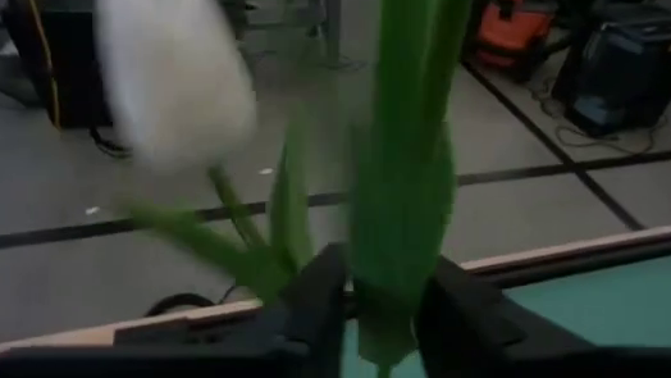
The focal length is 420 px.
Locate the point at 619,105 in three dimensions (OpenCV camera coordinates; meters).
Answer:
(1.541, -0.452, 2.214)

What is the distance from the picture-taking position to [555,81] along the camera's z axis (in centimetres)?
278.5

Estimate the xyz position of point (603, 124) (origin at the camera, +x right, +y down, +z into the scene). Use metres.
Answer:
(1.492, -0.356, 2.269)

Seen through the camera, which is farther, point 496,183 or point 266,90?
point 266,90

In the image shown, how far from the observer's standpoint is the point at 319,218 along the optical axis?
2.086m

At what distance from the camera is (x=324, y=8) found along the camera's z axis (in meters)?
2.748

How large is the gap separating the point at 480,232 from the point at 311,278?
5.758 feet

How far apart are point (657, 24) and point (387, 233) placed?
2.791 meters

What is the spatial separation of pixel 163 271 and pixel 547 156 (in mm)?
1906

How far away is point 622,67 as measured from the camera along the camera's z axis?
6.913ft

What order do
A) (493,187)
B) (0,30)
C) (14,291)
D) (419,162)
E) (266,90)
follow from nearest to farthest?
1. (419,162)
2. (14,291)
3. (493,187)
4. (266,90)
5. (0,30)

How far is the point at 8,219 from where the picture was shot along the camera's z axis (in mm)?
1693

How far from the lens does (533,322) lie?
2.54 inches

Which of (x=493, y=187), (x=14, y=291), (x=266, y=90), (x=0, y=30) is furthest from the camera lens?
(x=0, y=30)

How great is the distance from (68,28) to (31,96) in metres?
0.785

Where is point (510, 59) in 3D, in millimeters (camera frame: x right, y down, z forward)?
(1179, -871, 2772)

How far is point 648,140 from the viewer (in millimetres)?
2307

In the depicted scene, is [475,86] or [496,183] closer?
[496,183]

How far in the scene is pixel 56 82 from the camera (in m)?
2.029

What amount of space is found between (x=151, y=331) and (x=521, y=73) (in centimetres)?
296.4

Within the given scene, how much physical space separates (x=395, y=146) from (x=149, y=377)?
0.049 metres

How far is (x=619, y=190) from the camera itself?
77.34 inches
